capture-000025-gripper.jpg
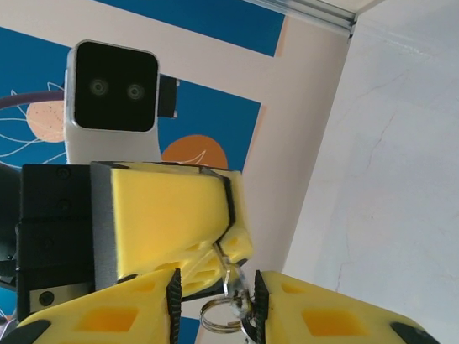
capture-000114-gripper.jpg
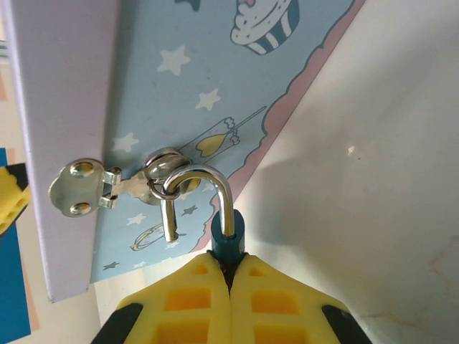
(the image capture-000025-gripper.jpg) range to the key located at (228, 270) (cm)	11.0
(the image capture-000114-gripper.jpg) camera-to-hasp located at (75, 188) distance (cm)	7.4
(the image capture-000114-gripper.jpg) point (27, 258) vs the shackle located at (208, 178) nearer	shackle located at (208, 178)
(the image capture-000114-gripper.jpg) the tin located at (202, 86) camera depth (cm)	7.0
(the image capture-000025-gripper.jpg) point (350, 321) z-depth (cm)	6.9
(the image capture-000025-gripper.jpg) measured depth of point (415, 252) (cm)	40.5
